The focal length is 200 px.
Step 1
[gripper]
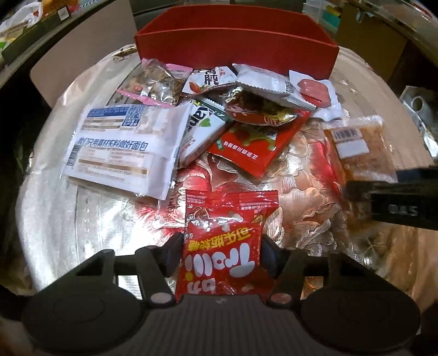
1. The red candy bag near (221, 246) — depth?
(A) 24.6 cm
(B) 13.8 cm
B
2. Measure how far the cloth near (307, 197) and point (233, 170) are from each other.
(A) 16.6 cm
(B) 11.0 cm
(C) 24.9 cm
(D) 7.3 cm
D
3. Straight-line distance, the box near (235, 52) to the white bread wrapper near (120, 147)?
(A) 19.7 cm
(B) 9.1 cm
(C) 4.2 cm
A
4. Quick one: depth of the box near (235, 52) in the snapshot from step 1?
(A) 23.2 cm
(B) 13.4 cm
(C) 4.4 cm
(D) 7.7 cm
A
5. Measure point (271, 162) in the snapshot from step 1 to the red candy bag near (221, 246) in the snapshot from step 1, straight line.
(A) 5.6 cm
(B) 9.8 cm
B
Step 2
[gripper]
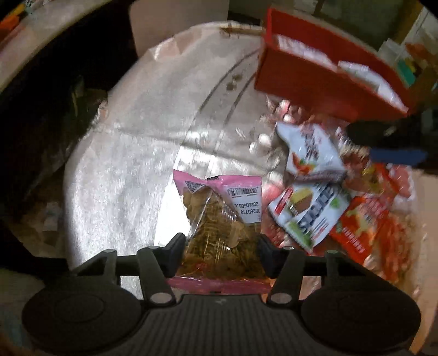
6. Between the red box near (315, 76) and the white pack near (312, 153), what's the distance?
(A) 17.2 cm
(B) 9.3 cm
B
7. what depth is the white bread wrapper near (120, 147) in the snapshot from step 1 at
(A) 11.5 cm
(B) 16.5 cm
B
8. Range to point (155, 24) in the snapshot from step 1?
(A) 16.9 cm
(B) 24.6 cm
B
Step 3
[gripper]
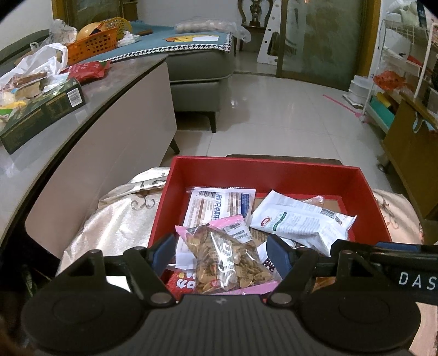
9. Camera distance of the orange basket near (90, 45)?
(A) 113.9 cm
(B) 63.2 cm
B
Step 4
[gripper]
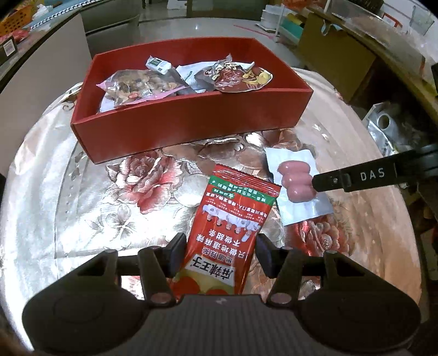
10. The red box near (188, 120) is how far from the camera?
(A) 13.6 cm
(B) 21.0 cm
B
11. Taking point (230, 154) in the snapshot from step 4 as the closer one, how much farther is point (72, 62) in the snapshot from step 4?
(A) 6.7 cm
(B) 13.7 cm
B
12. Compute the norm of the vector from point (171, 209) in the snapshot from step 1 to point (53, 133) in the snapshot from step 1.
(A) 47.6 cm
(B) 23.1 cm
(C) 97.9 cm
B
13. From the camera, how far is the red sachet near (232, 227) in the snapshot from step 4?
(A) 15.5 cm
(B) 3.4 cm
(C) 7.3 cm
A
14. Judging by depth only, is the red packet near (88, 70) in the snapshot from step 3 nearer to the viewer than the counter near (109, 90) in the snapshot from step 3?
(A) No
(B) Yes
A
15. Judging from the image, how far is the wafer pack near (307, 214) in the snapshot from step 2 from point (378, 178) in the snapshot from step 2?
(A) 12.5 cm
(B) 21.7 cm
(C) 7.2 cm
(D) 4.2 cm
A
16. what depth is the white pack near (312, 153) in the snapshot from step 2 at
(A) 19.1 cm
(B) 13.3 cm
A
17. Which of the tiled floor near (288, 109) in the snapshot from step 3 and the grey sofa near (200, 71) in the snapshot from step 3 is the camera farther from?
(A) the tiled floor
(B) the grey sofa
A
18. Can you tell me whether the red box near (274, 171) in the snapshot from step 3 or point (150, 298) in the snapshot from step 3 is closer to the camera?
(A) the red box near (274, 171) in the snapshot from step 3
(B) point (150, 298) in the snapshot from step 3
B
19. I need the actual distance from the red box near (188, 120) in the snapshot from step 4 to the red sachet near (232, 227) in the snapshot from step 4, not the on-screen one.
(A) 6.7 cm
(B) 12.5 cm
B
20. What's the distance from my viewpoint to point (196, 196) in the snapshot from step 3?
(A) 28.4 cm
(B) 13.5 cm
A
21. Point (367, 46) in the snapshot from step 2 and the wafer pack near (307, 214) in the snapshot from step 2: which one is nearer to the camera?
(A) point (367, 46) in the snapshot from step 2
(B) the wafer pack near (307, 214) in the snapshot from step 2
B
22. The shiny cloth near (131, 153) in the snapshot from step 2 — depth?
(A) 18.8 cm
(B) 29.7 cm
A
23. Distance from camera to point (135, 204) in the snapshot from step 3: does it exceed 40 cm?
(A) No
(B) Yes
A
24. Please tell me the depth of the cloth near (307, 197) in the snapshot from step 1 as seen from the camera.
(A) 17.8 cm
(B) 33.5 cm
A
